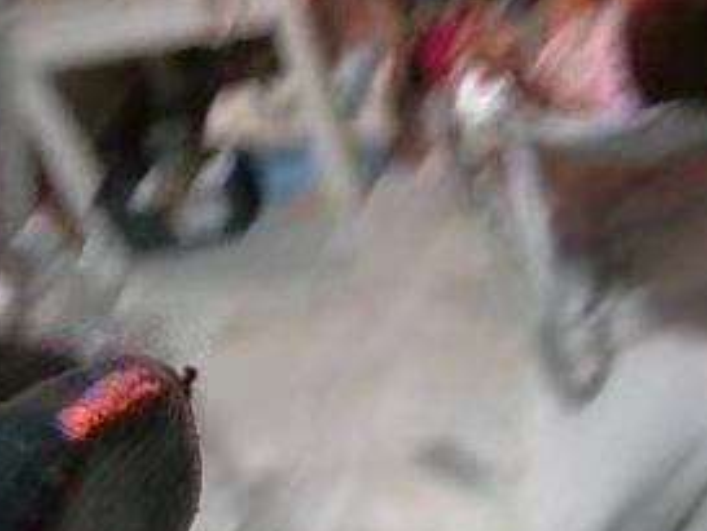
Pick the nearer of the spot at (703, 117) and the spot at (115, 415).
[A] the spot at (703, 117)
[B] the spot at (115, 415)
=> [B]
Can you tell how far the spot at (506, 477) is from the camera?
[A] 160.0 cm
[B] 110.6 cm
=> [B]
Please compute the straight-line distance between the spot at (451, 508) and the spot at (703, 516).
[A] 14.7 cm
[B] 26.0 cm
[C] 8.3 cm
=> [B]
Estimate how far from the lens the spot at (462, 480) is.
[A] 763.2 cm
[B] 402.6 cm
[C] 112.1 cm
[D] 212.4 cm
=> [C]
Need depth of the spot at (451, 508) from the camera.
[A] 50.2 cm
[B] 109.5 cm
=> [B]
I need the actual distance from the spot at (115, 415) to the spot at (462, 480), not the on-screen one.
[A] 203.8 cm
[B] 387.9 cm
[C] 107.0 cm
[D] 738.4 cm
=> [C]
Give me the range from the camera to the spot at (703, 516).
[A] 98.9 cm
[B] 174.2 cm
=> [A]
